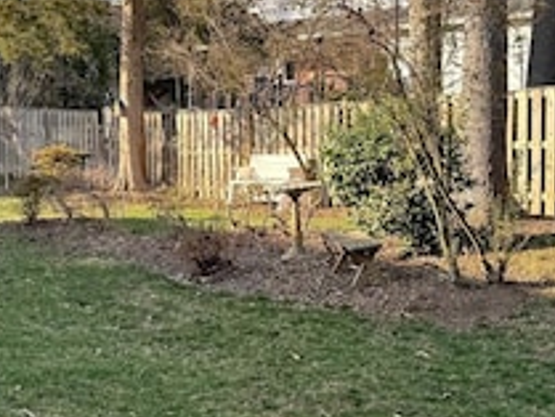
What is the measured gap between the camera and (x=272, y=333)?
7.13m

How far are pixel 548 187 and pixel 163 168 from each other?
8.23 metres

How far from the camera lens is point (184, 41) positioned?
665 inches

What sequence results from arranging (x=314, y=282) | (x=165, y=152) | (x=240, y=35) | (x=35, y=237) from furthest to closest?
(x=165, y=152) → (x=240, y=35) → (x=35, y=237) → (x=314, y=282)

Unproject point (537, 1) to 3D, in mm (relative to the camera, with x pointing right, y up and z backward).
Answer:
(2698, 2153, -11271)

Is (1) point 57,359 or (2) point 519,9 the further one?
(2) point 519,9

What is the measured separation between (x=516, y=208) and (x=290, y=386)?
11.4 ft

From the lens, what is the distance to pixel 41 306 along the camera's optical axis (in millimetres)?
8015

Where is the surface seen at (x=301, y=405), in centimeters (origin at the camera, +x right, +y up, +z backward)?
(12, -97, -551)

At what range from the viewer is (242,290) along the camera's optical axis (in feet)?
28.3

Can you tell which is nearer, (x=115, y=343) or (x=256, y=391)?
(x=256, y=391)

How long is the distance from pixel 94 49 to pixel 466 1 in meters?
12.9

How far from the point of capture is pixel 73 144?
20677mm

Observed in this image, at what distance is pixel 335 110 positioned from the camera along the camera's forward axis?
13.9 m

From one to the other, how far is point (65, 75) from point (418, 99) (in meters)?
15.3

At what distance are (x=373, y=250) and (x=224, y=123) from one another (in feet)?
27.7

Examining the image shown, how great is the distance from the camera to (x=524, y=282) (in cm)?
820

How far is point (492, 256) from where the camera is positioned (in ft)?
28.0

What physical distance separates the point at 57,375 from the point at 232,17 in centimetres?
1060

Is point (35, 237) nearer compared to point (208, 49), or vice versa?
point (35, 237)

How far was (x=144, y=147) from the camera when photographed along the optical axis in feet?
59.0

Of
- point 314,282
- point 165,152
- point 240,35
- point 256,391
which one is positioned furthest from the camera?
point 165,152

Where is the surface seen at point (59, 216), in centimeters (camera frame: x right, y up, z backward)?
(-271, -9, -1357)
